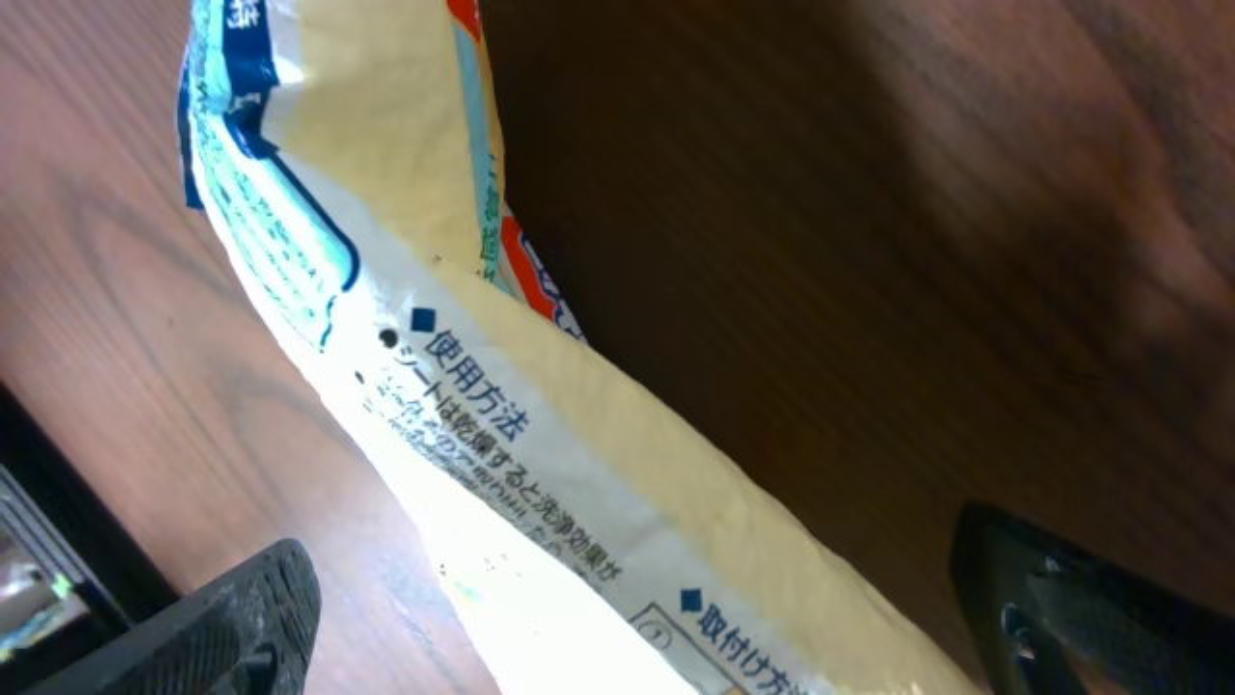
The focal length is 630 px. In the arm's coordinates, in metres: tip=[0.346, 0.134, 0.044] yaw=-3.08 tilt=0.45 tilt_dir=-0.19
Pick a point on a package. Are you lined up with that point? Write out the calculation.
Package: pixel (340, 136)
Where the gripper would land: (610, 574)
Offset right in the image ≈ -0.030 m
Offset up in the image ≈ 0.063 m
Image right, in the arm's axes = (cos(yaw), sin(yaw)) = (cos(-3.08), sin(-3.08)) = (-0.998, -0.062)
Image up, in the arm's axes = (-sin(yaw), cos(yaw)) = (0.062, -0.998)
Move = offset right × image right + offset up × image up = -0.030 × (-0.998, -0.062) + 0.063 × (0.062, -0.998) = (0.034, -0.061) m
Target = tip + move = (0.346, 0.134) + (0.034, -0.061) = (0.380, 0.073) m
Length of the move = √(0.034² + (-0.061)²) = 0.070 m
Lined up (within 0.02 m)? 0.070 ≥ 0.02, so no
